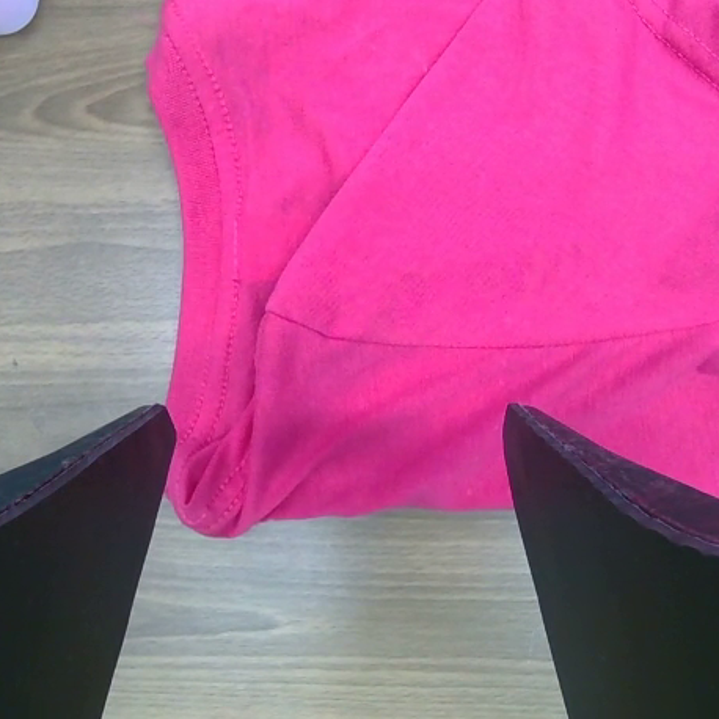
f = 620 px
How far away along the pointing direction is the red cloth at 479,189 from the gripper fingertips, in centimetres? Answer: 11.4 centimetres more.
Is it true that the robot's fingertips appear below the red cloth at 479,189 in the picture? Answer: Yes.
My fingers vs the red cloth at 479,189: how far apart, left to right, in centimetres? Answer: 5.2 centimetres to the right to line up with the red cloth at 479,189.
